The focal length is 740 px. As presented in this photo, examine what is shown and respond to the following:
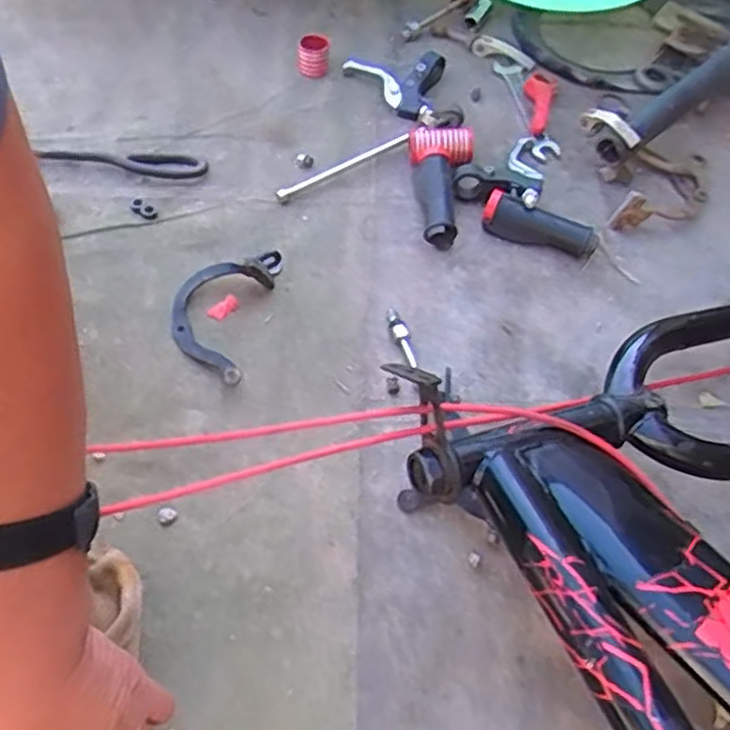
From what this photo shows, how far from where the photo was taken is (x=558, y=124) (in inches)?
29.66

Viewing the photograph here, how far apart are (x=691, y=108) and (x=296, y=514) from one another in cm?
53.5

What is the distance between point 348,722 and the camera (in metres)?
0.47

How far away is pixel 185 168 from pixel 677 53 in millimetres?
520

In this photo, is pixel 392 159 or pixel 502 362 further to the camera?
pixel 392 159

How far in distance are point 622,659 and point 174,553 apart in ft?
1.00

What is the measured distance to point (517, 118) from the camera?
2.458ft

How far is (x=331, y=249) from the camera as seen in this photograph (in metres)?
0.68

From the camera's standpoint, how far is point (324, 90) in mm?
786

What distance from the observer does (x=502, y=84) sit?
790 mm

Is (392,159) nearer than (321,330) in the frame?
No

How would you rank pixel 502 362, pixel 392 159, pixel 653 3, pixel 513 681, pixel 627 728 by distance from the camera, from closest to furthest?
pixel 627 728
pixel 513 681
pixel 502 362
pixel 392 159
pixel 653 3

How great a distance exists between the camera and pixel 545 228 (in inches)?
25.96

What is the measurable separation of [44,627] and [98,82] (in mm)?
668

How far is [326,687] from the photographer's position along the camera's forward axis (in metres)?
0.48

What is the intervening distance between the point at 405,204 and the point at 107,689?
1.585ft

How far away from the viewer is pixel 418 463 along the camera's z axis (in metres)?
0.46

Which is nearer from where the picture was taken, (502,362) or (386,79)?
(502,362)

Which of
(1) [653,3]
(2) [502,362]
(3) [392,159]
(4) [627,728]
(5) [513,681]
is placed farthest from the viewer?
(1) [653,3]

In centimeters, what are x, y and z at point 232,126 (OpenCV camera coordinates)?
(-13.7, -24.6, 75.9)

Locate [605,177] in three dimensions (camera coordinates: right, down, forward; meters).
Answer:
(0.231, -0.180, 0.707)

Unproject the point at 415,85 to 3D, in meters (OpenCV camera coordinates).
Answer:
(0.052, -0.291, 0.767)

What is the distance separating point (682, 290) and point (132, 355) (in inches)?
18.45
